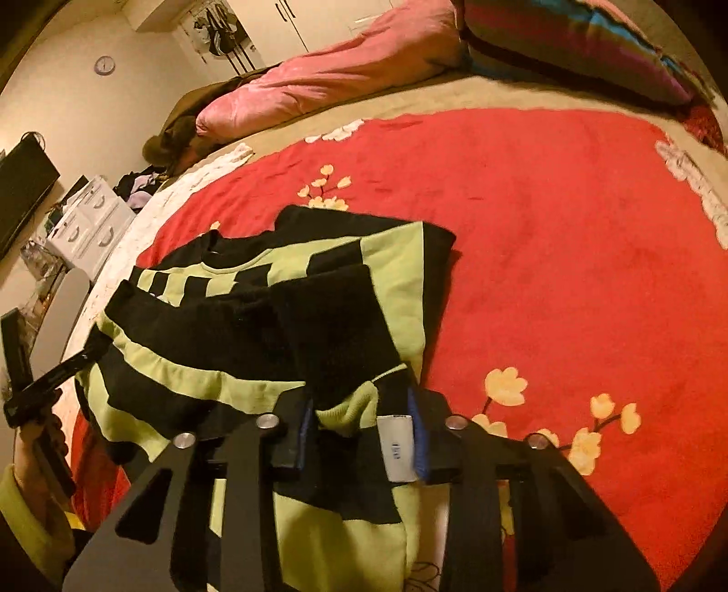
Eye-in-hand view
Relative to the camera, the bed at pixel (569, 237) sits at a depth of 151 mm.
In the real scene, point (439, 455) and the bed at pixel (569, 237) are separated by 173 mm, point to point.
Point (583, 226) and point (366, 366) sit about 182 mm from each other.
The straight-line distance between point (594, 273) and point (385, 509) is 179 mm.
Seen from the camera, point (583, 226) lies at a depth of 150 mm.
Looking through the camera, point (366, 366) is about 132 mm away.
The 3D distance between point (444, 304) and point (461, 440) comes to 104 mm.
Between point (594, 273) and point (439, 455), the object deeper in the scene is point (594, 273).
